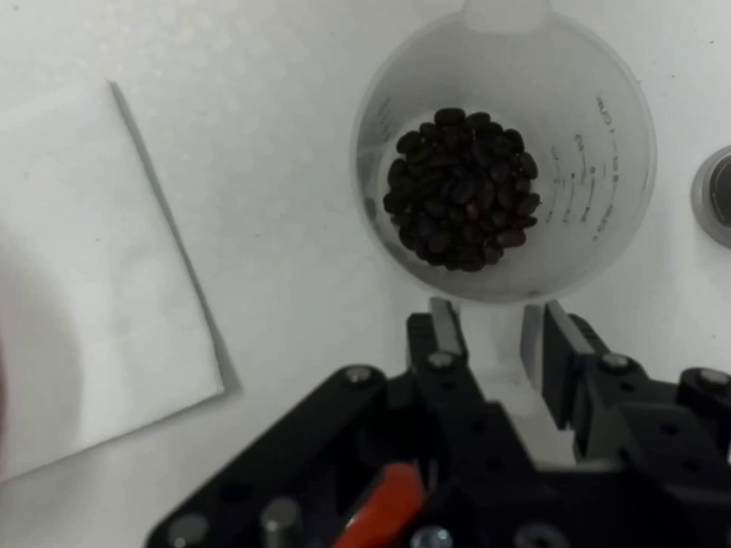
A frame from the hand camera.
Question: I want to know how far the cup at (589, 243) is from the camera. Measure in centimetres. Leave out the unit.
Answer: 17.4

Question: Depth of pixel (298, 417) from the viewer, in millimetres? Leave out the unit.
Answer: 107

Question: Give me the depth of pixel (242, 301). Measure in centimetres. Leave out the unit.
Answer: 24.4

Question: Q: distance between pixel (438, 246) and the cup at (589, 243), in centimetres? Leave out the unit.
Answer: 5.7

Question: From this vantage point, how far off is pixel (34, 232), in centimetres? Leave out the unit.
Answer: 24.2

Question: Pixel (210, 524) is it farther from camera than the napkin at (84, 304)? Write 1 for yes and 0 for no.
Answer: 0

